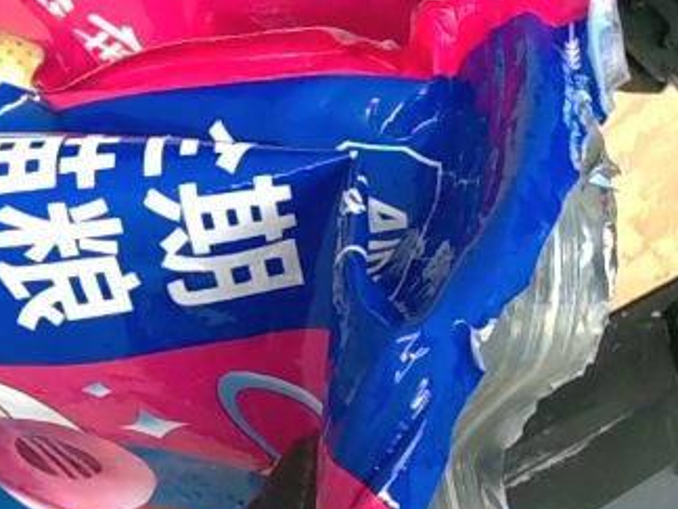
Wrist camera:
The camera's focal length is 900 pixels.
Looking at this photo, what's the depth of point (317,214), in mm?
Close to 150 millimeters.
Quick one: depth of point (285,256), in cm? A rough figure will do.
Roughly 15 centimeters from the viewpoint.
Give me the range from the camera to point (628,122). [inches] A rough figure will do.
Its depth is about 19 inches.
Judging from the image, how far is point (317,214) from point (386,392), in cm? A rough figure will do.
About 6 centimeters apart.
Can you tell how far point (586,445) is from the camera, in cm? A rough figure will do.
The camera is 51 centimeters from point (586,445).
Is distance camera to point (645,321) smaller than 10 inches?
No.
